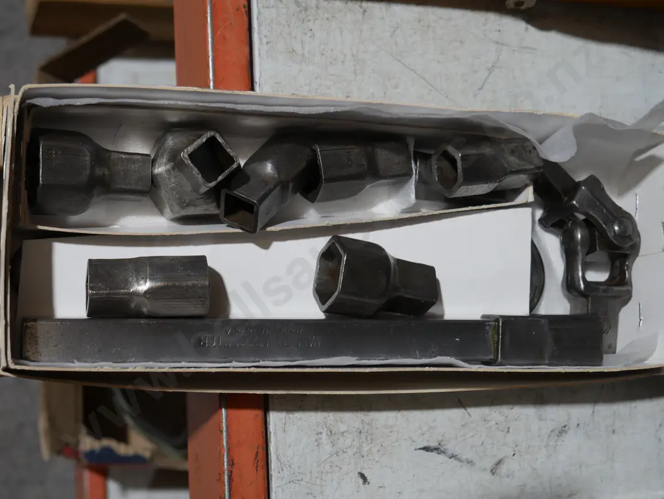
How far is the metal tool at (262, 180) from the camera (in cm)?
55.4
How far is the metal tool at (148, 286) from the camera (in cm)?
51.5
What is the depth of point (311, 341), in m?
0.514
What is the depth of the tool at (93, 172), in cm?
55.9
